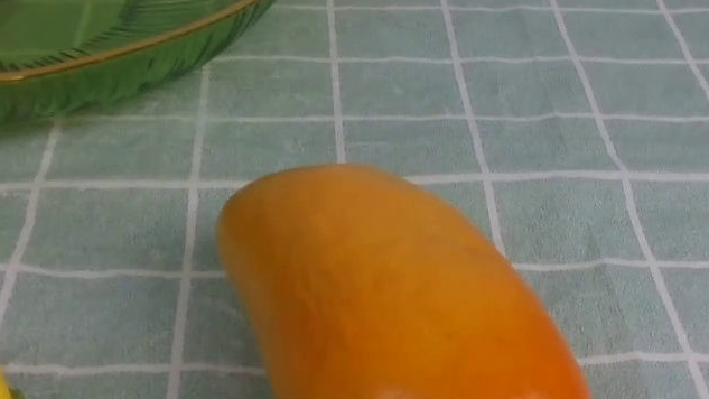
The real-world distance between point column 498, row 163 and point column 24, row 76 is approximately 6.0in.
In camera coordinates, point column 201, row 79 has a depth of 15.2in.
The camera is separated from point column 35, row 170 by 13.4in.
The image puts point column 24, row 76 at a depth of 12.4in.
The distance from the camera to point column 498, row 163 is 13.8in.
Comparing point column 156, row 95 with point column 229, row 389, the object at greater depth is point column 156, row 95.
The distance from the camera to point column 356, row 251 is 9.0in.
